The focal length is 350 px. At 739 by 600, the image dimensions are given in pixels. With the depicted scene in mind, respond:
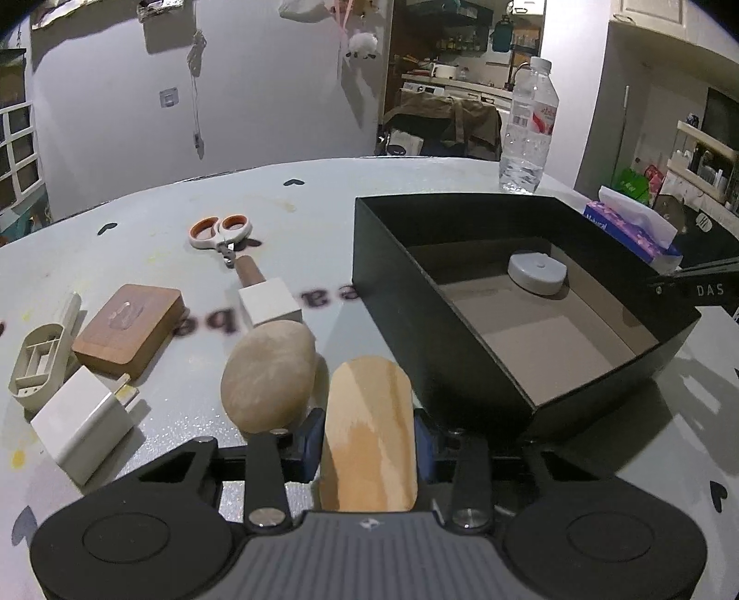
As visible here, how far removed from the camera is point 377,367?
15.4 cm

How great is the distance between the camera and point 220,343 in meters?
0.20

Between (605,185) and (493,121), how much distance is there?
3.073 feet

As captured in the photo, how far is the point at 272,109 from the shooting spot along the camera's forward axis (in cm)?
84.4

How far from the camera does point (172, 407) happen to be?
168mm

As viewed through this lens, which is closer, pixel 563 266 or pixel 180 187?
pixel 563 266

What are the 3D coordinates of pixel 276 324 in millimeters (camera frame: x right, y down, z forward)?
(-49, -7, 181)

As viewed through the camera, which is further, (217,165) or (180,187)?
(217,165)

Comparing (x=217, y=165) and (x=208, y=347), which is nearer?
(x=208, y=347)

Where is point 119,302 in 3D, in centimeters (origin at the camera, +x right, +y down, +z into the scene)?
(-18.2, -2.6, 20.3)

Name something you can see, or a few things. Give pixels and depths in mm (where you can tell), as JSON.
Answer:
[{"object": "beige plastic clip", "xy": [39, 365]}, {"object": "black box", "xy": [416, 300], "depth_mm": 162}, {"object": "white charger", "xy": [83, 429], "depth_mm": 120}, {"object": "brown wooden square", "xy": [130, 328], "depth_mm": 186}, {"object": "light wooden oval block", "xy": [370, 406], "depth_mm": 137}, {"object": "white cube", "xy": [270, 303], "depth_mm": 204}]

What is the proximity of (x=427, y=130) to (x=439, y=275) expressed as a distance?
953mm

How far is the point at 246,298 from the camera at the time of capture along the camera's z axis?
0.21 metres

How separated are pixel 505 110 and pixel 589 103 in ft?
2.08

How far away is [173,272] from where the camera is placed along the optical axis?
260 millimetres

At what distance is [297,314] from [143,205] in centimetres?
35.4

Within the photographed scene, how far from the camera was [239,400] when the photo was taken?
14.9cm

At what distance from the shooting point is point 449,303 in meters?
0.14
